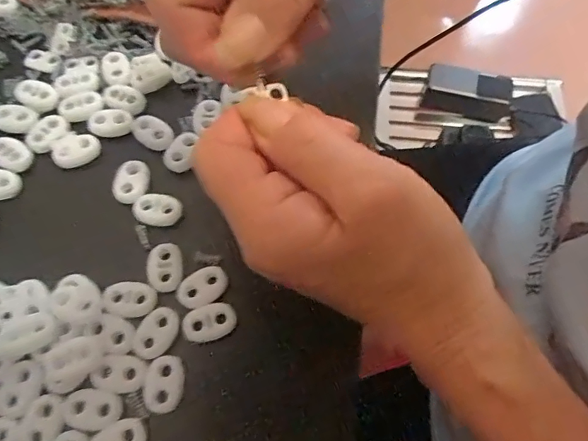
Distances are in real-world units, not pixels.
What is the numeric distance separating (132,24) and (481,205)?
28.6 cm

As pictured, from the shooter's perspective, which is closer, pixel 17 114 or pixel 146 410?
pixel 146 410

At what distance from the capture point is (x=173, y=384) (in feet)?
0.663

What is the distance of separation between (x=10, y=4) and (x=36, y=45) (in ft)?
0.095

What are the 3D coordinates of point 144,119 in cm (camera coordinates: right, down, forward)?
(-7.8, -5.3, 25.5)

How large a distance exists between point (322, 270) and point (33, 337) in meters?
0.127

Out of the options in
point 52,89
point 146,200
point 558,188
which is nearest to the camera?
point 146,200

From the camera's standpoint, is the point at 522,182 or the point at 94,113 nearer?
the point at 94,113

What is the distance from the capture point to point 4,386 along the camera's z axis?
0.662 ft

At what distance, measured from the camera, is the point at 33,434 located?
194mm

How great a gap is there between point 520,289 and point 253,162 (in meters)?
0.182

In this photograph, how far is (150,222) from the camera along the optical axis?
234 millimetres

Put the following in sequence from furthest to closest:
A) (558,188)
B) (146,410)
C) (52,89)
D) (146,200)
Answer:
(558,188) → (52,89) → (146,200) → (146,410)

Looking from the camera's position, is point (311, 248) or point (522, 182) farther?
point (522, 182)

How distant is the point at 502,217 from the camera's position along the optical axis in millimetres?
321

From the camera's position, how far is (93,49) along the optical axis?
0.919ft

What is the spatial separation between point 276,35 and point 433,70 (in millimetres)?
698

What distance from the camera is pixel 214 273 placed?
0.223m

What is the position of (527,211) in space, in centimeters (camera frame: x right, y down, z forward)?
(14.7, -0.6, 30.9)

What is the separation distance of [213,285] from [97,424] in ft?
0.234

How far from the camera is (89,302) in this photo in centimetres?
21.2

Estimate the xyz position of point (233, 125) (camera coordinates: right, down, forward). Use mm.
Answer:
(-22, -35, 180)

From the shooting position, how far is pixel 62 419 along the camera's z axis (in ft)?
0.645
